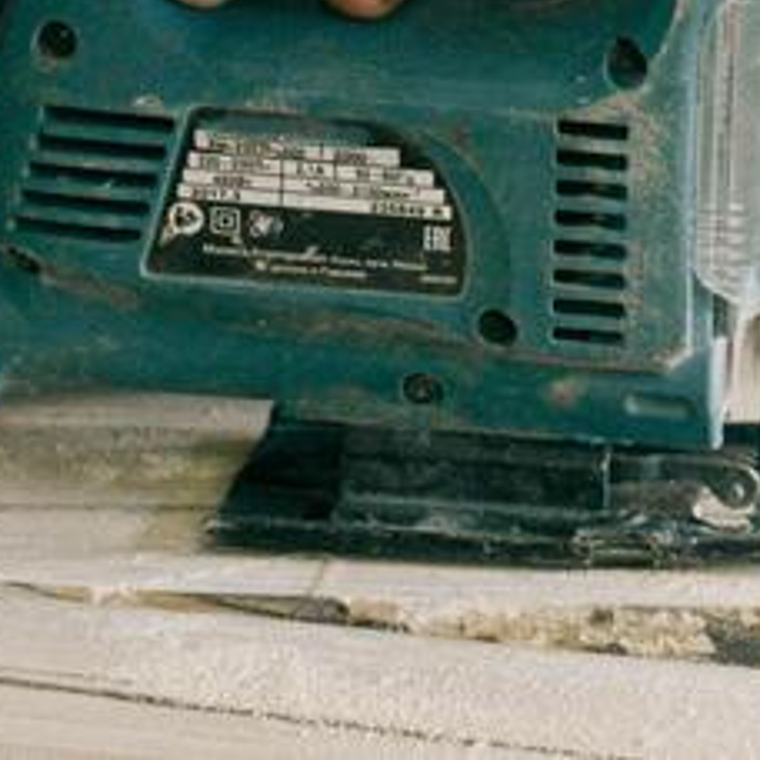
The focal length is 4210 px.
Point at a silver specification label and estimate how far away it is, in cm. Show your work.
Position in the image: (311, 211)
Endpoints: (171, 198), (461, 225)
Size in the image = sqrt((461 - 171)**2 + (225 - 198)**2) = 291 px
True size ~ 6.4 cm
Depth = focal length * true size / size in the image = 4210 * 6.4 / 291 = 92.6 cm
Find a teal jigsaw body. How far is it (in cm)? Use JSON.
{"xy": [465, 98], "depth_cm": 91.2}
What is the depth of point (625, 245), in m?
0.90
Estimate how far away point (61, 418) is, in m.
0.96
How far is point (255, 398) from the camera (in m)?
0.94
